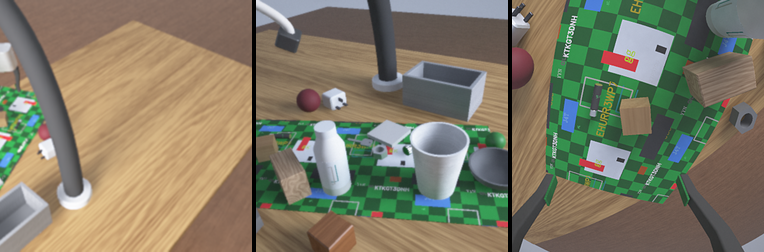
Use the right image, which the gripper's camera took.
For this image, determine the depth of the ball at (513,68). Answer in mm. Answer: around 139 millimeters
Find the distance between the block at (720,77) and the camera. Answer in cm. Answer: around 14.7 centimeters
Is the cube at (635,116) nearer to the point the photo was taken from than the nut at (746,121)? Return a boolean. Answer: true
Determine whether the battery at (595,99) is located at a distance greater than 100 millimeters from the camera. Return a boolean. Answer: true
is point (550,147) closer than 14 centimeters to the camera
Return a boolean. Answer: false
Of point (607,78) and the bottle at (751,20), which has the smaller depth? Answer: the bottle at (751,20)
